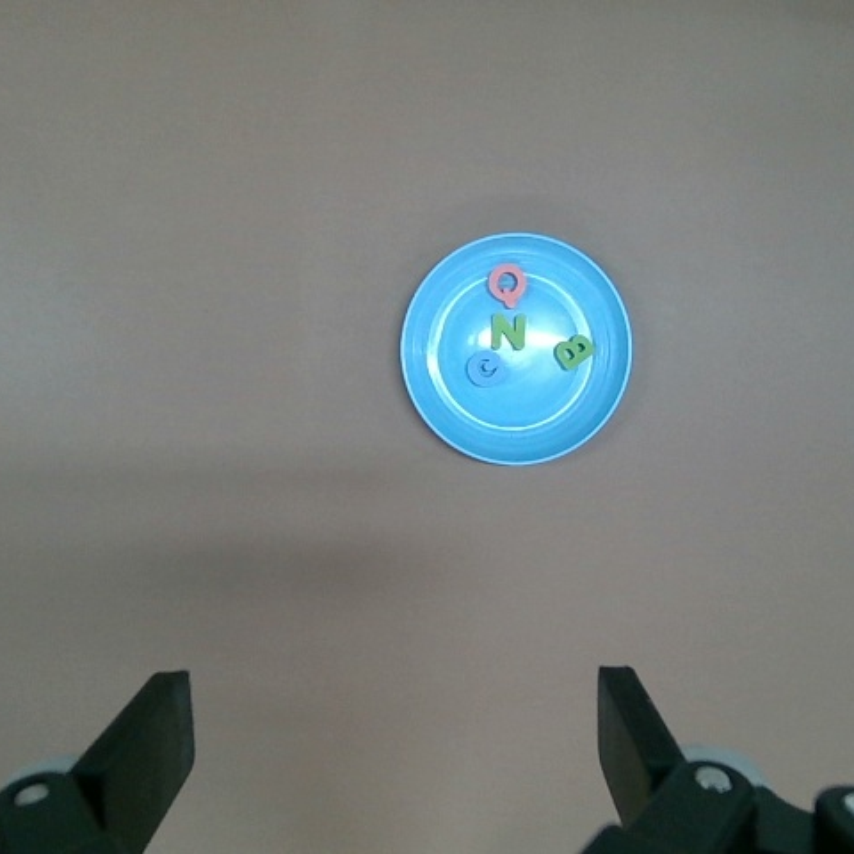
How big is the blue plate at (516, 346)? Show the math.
Actual span ≈ 19.7 cm
Edges: (515, 233), (515, 463)
Span in the image = 463 − 233 = 230 px
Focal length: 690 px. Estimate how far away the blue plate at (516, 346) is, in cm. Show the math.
Distance from the camera = focal length × actual span / span in the image = 690 × 19.7 / 230 = 59.1 cm
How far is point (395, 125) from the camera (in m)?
0.600
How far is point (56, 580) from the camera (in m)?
0.629
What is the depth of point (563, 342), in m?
0.606
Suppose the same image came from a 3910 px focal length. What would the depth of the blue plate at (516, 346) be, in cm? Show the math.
Distance from the camera = focal length × actual span / span in the image = 3910 × 19.7 / 230 = 334.9 cm
